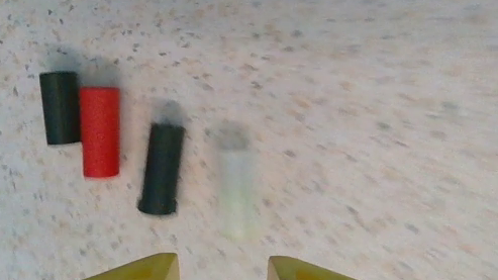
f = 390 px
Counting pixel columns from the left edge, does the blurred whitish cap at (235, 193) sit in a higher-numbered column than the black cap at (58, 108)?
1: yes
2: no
1
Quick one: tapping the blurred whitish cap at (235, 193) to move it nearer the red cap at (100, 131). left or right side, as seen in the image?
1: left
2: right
2
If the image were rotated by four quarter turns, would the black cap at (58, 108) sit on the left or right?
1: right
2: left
2
